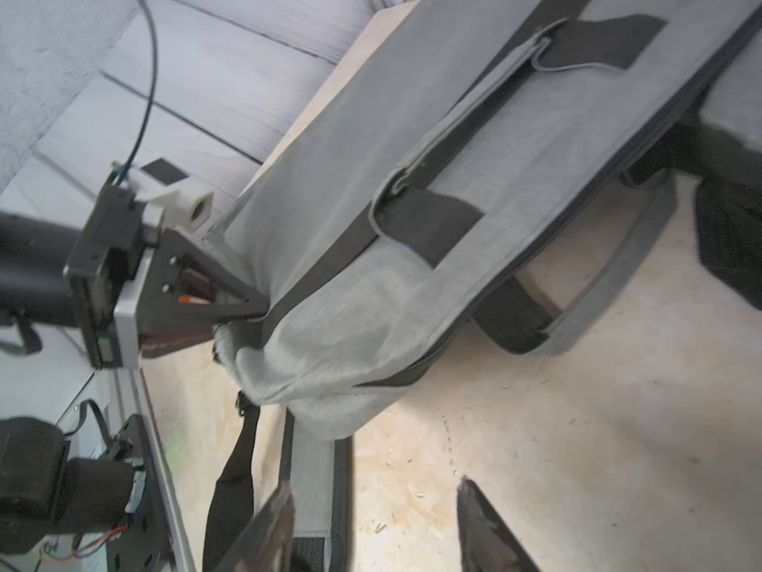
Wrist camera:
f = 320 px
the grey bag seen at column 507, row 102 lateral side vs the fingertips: Right
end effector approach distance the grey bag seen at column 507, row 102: 13.4 cm
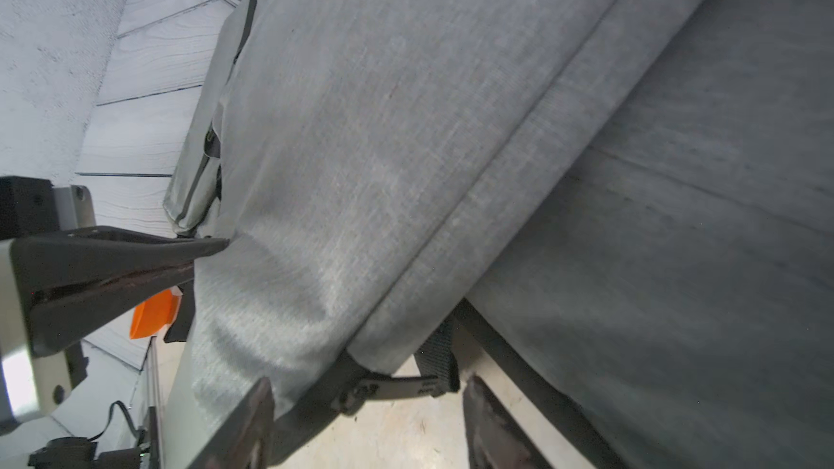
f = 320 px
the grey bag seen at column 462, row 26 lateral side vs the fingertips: Right
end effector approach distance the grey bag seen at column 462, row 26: 4.3 cm
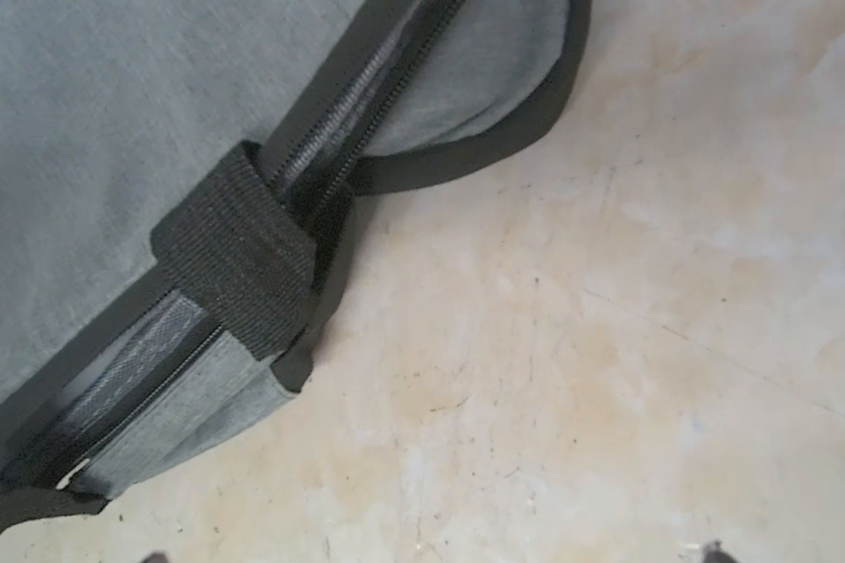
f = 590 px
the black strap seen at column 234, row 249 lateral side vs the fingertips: Left
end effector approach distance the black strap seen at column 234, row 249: 7.0 cm
